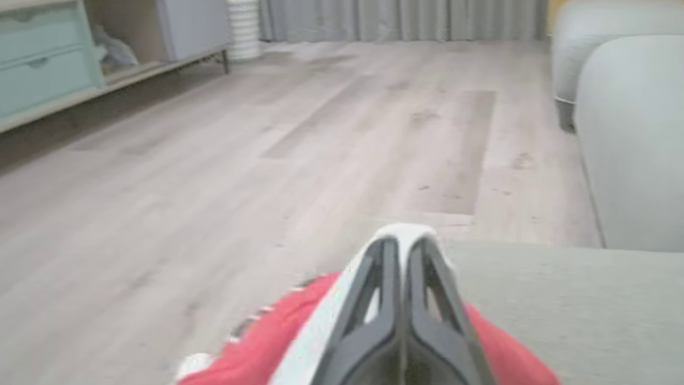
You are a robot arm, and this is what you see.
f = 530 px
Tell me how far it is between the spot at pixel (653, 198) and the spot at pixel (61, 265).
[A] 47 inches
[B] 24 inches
[A]

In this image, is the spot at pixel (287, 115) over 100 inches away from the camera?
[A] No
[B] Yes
[A]

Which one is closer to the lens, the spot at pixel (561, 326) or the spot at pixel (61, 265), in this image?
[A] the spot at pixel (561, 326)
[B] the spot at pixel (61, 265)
[A]

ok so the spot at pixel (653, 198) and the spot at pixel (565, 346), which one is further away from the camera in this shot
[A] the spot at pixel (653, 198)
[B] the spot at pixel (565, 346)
[A]

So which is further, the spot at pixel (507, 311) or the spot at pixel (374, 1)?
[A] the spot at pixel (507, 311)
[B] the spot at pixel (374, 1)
[B]

